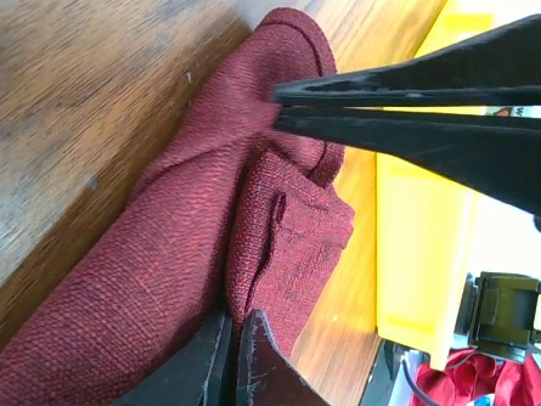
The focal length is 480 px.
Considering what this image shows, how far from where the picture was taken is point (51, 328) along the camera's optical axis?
0.09 m

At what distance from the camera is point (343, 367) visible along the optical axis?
33.6 centimetres

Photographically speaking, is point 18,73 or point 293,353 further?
point 293,353

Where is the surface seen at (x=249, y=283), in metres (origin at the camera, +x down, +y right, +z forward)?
(0.023, -0.006, 0.133)

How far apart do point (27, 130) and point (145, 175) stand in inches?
1.24

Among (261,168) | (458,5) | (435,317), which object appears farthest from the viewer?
(458,5)

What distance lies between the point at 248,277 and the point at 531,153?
0.252ft

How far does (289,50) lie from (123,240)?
77mm

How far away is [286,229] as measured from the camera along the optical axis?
14.5 centimetres

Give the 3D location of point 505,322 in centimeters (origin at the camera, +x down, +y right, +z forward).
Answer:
(12.1, 23.7, 47.2)

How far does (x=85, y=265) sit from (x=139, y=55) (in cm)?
4.9

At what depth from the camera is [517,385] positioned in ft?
2.75

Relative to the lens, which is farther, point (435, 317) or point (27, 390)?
point (435, 317)

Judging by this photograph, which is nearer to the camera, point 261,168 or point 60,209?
point 60,209

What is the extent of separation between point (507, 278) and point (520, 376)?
47.0 centimetres

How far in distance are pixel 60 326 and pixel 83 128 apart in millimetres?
40

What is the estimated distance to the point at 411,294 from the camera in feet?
1.22

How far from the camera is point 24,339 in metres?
0.08

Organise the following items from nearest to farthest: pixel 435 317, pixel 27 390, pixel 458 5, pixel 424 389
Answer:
1. pixel 27 390
2. pixel 435 317
3. pixel 458 5
4. pixel 424 389

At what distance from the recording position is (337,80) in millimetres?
114

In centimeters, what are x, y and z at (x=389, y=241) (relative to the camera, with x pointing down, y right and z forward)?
(2.9, 8.9, 35.4)

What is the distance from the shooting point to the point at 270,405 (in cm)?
7.3

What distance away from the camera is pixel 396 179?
319 mm
